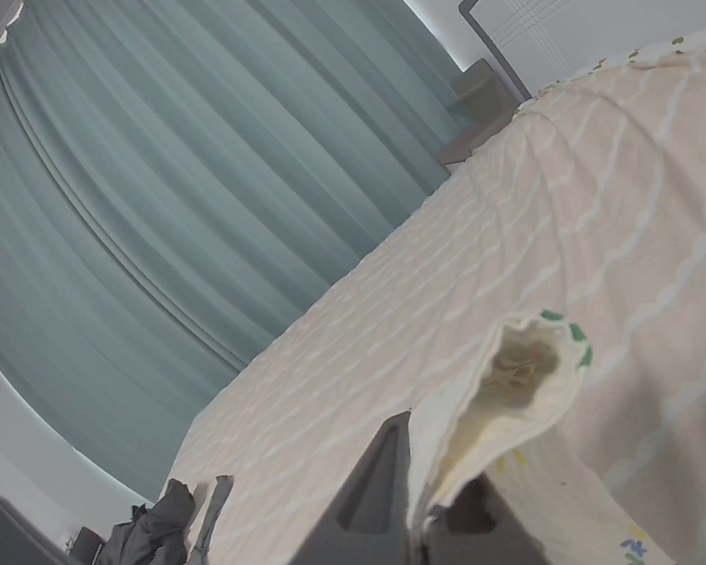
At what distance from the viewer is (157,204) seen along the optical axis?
1247 mm

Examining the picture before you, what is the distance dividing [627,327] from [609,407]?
72mm

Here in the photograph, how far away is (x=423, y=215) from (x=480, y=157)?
240 mm

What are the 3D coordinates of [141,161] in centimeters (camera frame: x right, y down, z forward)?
(-96.4, -50.9, 117.9)

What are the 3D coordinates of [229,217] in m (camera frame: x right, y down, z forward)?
(-0.546, -0.275, 1.291)

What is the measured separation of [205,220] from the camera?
1.290 meters

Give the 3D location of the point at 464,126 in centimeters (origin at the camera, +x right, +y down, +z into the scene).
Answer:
(49.6, -71.6, 122.6)

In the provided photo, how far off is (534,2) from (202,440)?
1.685m

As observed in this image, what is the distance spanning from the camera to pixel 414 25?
104.7cm

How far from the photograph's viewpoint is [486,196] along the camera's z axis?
1.860 feet

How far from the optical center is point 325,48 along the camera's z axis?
1079 mm

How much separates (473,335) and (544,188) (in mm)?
238

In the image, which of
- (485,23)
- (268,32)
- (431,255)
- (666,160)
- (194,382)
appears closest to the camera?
(666,160)

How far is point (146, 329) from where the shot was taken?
1430 millimetres

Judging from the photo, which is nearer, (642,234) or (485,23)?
(642,234)

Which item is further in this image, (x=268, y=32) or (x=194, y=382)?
(x=194, y=382)

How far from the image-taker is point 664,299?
0.553 ft

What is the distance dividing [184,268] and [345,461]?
4.199 feet

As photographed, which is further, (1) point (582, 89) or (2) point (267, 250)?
(2) point (267, 250)

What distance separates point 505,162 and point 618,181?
292 millimetres

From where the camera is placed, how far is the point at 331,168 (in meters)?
1.247

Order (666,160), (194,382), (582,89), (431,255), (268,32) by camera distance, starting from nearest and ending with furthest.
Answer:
1. (666,160)
2. (582,89)
3. (431,255)
4. (268,32)
5. (194,382)

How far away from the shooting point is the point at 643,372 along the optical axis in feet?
0.514
